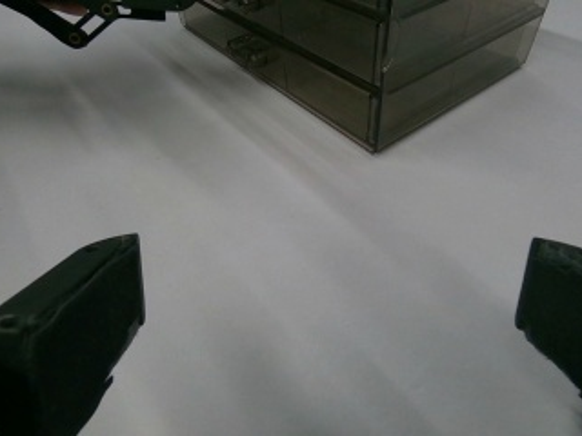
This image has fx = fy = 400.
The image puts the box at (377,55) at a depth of 17.2 cm.
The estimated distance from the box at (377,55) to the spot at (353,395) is 13.8 cm.
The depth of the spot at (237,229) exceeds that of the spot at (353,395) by 5.3 cm.
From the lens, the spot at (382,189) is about 19.6 cm away.
